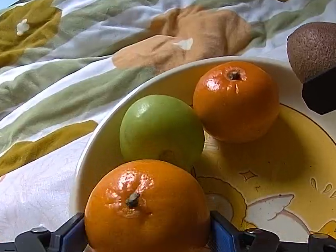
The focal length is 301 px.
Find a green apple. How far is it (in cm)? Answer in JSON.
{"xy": [161, 131], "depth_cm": 17.5}
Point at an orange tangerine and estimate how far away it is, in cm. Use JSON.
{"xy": [235, 100], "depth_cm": 17.6}
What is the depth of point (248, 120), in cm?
17.8
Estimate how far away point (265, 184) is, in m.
0.183
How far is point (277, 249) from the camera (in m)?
0.090
